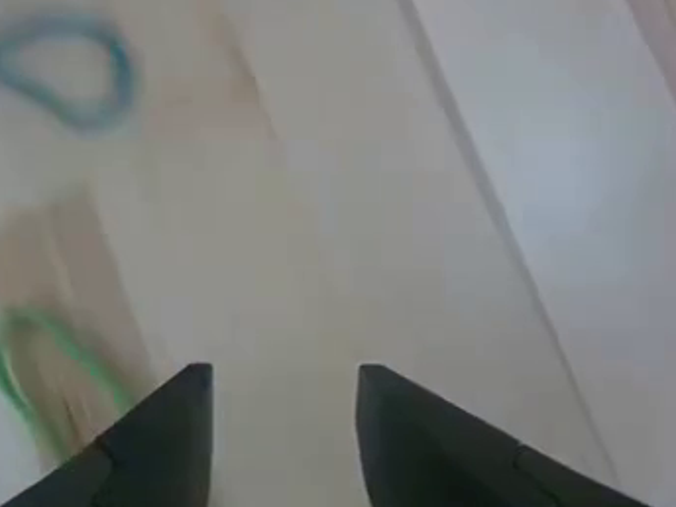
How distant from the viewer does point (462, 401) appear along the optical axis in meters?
0.160

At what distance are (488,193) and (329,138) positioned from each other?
4.1cm

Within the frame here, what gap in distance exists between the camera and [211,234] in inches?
6.56

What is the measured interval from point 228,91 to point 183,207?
3.3 centimetres

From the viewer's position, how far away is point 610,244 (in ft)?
0.530

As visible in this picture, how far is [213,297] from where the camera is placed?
165 millimetres

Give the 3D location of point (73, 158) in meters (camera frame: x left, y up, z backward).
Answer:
(0.074, 0.027, -0.171)

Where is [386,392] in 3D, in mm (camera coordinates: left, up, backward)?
(-7, -20, -95)

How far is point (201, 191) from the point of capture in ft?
0.551

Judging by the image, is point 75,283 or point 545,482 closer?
point 545,482

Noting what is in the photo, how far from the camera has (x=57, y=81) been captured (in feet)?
0.569

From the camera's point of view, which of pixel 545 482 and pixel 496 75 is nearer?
pixel 545 482

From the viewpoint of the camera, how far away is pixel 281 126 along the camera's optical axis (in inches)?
6.64

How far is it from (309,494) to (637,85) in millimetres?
126

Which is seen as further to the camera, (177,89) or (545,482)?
(177,89)

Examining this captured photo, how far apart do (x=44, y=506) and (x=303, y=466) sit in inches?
4.32

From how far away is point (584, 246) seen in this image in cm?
16.2

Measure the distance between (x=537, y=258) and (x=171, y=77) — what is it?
105mm

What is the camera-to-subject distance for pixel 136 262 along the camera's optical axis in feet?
0.548

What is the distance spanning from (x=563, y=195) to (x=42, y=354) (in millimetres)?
140

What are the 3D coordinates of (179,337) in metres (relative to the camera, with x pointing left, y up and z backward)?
(0.042, -0.022, -0.164)
